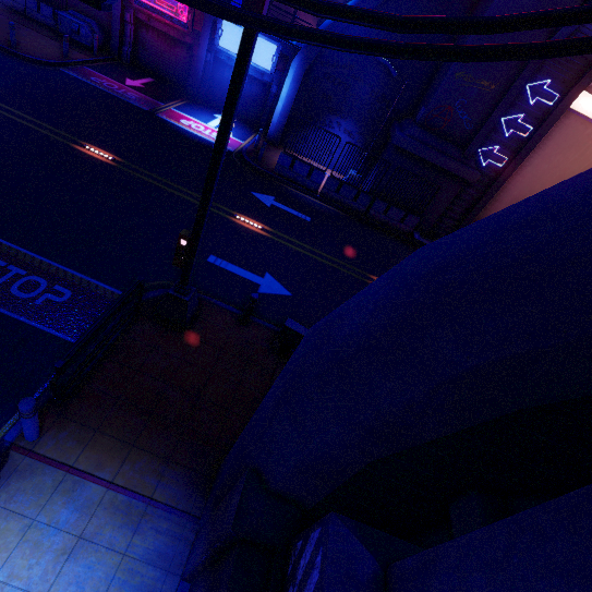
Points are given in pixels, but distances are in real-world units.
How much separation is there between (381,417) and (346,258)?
476 inches

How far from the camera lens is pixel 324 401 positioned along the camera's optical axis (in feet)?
10.2

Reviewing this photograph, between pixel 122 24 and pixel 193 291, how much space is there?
2126 cm

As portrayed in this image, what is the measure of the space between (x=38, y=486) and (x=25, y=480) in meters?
0.23

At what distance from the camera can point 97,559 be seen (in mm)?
5044

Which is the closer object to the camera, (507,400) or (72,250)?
(507,400)

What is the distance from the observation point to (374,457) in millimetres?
3153

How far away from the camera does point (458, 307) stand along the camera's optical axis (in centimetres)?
241

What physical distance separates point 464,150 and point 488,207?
3.80 metres

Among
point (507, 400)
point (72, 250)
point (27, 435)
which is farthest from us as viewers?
point (72, 250)

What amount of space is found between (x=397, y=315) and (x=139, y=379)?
6.18 metres

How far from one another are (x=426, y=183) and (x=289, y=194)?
22.5ft

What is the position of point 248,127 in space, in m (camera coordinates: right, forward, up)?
(-3.03, 21.50, 10.59)

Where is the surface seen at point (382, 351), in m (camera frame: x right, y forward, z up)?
(0.66, 2.74, -0.43)

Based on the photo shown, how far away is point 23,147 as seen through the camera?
446 inches

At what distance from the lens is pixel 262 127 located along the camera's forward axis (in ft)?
72.7

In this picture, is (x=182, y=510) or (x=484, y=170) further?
(x=484, y=170)

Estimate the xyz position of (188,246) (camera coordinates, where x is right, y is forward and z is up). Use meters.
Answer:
(-2.32, 7.35, 1.06)

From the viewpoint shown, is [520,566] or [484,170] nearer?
[520,566]

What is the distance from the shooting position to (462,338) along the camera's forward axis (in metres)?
2.37

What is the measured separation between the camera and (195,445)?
6720 millimetres

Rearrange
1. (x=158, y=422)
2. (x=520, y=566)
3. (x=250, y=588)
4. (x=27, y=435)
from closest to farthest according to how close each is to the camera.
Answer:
1. (x=520, y=566)
2. (x=250, y=588)
3. (x=27, y=435)
4. (x=158, y=422)

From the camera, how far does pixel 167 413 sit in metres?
6.92
